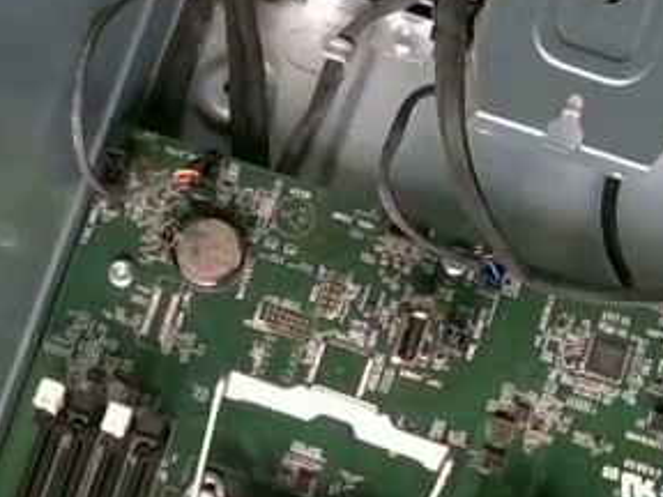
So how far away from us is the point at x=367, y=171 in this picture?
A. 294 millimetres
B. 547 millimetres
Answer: A. 294 millimetres
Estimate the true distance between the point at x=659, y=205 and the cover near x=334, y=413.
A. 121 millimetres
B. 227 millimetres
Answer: A. 121 millimetres
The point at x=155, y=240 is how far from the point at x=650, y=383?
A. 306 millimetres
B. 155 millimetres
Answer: B. 155 millimetres
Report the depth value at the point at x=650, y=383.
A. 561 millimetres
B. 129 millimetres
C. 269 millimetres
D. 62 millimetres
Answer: C. 269 millimetres
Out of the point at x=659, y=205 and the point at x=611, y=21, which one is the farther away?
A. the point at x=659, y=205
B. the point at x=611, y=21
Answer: A. the point at x=659, y=205
